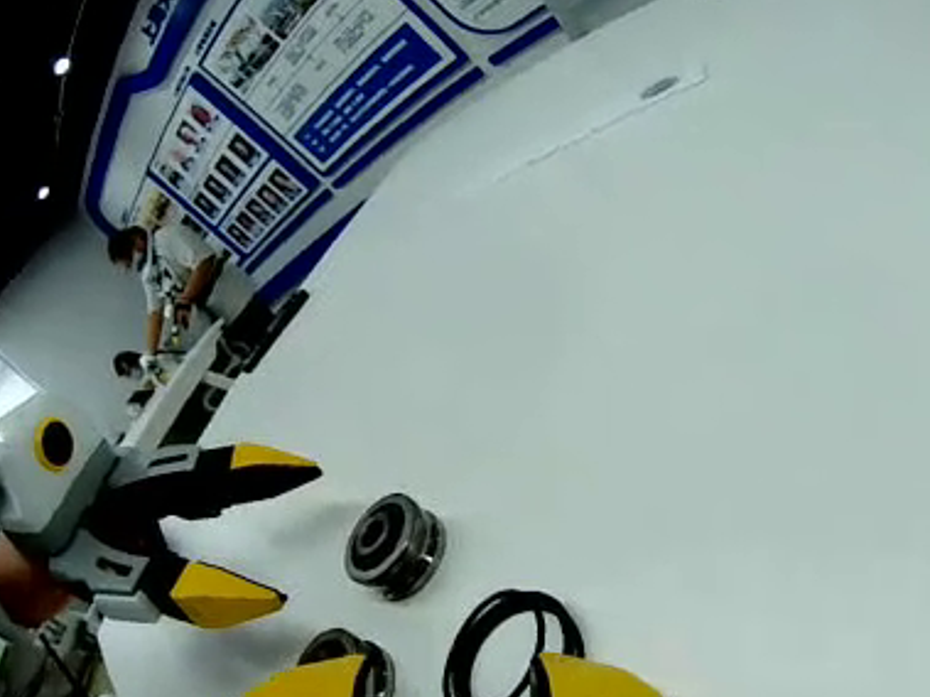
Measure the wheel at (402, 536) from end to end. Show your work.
Real span: about 3.7 cm
Edge pixels: (368, 588), (421, 508)
Span in pixels = sqrt((421 - 368)^2 + (588 - 508)^2) = 96 px
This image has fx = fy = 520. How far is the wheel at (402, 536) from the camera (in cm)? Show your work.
Distance from the camera = focal length * real span / span in pixels = 520 * 3.7 / 96 = 20.0 cm
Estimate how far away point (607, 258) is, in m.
0.249
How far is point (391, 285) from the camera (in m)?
0.475
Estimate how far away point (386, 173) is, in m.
2.539
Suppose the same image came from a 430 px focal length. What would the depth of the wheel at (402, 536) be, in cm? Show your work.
Distance from the camera = focal length * real span / span in pixels = 430 * 3.7 / 96 = 16.6 cm
